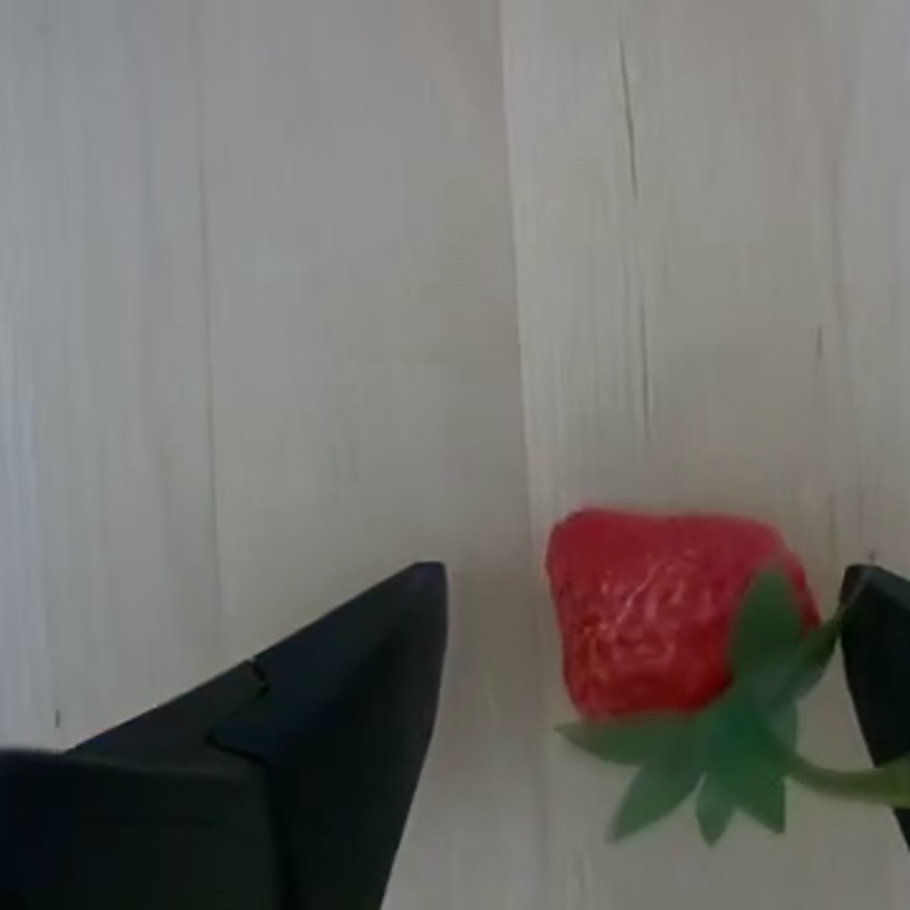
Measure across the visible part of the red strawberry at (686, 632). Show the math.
Real span ≈ 2.4 cm
Edge pixels: (674, 515), (694, 709)
Span in pixels = √((694 - 674)² + (709 - 515)²) = 195 px
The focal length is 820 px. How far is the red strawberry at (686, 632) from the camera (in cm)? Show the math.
Distance = focal length · real span / span in pixels = 820 · 2.4 / 195 = 10.1 cm
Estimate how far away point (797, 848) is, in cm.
11.7
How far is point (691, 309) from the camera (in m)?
0.12
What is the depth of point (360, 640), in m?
0.08
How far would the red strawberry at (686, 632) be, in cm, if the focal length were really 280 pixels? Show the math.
Distance = focal length · real span / span in pixels = 280 · 2.4 / 195 = 3.4 cm
